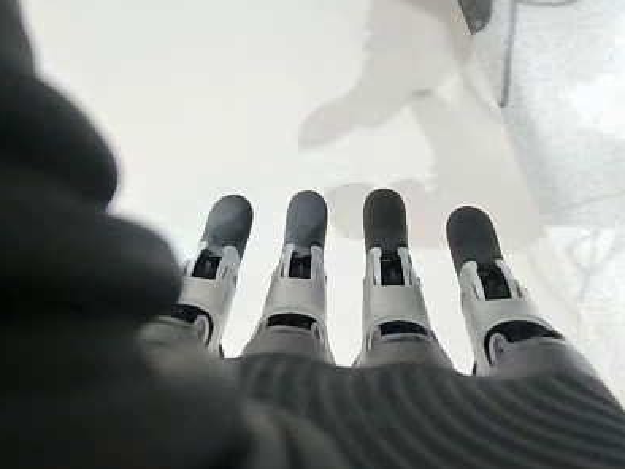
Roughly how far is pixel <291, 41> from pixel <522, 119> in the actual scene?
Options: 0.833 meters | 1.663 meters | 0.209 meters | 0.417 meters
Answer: 0.417 meters
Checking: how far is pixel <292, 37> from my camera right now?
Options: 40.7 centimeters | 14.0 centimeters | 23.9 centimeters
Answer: 23.9 centimeters
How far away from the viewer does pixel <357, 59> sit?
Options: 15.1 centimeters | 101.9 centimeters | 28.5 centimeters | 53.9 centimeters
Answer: 28.5 centimeters
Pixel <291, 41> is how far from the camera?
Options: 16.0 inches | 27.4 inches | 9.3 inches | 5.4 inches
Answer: 9.3 inches
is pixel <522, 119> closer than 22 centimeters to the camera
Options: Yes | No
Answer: No
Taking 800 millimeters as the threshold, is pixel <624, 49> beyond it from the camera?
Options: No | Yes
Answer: No
